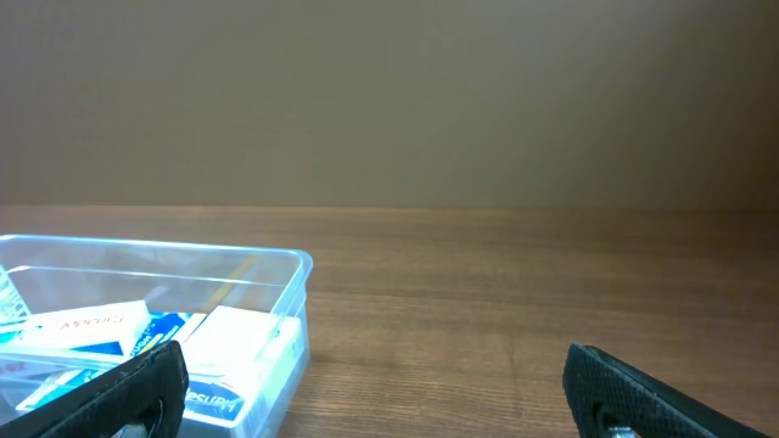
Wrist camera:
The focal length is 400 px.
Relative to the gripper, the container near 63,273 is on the left.
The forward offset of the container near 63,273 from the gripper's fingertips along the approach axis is twenty-four centimetres.
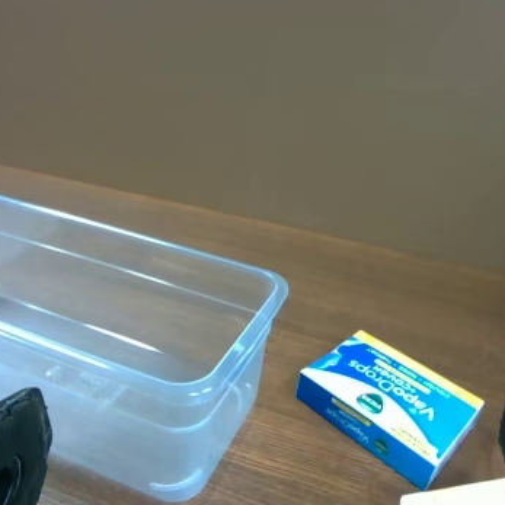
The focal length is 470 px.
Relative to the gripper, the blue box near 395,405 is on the right.
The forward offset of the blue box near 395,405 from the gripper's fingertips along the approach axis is eighteen centimetres.
